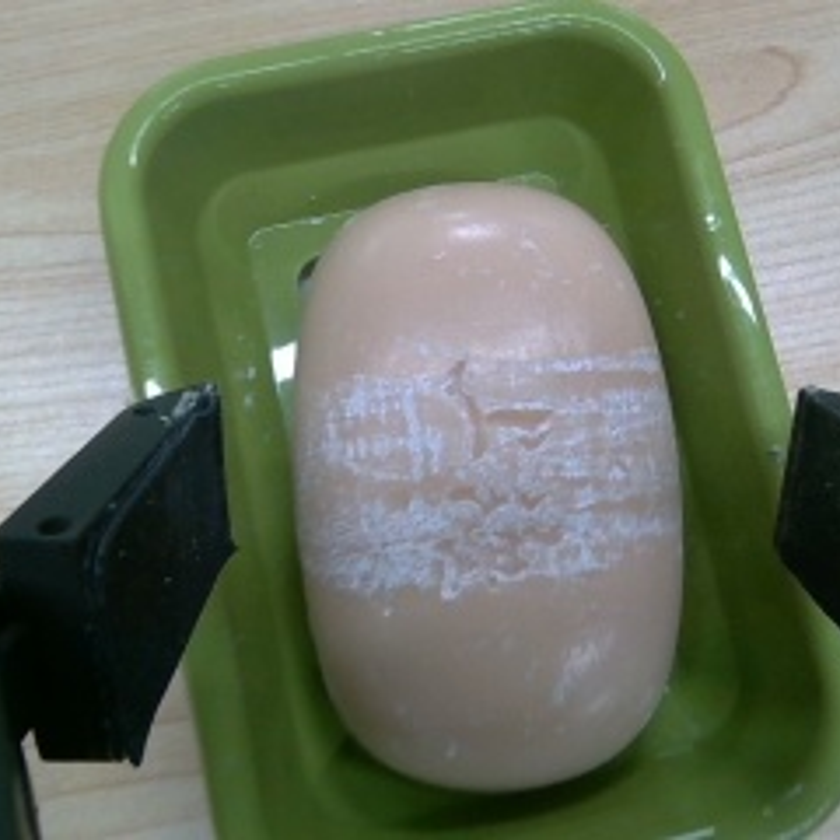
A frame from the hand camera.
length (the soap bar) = 3.4 inches
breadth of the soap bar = 2.1 inches
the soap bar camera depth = 4.0 inches
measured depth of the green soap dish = 4.8 inches
